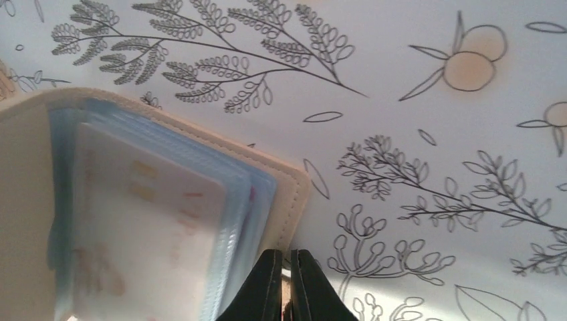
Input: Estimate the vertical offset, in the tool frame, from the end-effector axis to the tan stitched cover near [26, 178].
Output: up by 2.6 centimeters
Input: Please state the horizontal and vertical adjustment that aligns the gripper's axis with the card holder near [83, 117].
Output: left by 6.8 centimeters, up by 4.5 centimeters
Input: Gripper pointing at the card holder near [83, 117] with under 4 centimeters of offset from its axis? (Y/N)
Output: N
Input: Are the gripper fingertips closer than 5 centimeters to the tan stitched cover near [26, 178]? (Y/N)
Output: N
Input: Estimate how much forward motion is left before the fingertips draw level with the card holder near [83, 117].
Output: 1.7 centimeters
